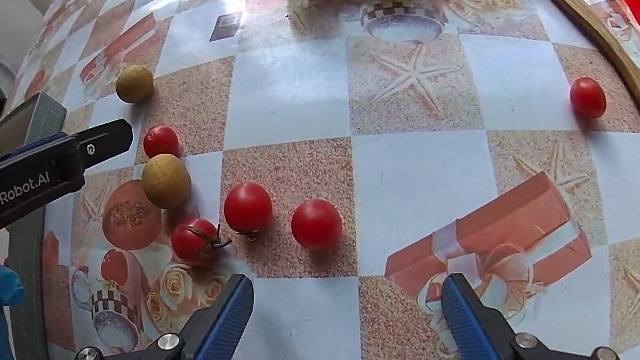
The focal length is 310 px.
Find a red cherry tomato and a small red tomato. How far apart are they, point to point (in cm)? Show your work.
Red cherry tomato: pixel (246, 206), depth ≈ 12.2 cm
Small red tomato: pixel (316, 224), depth ≈ 11.7 cm
Offset in the image plane ≈ 3.0 cm
Depth offset = 12.2 - 11.7 = 0.5 cm
Distance = sqrt(offset in the image plane^2 + depth offset^2) = sqrt(3.0^2 + 0.5^2) = 3.0 cm
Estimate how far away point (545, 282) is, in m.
0.118
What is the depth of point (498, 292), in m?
0.120
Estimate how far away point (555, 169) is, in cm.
12.9
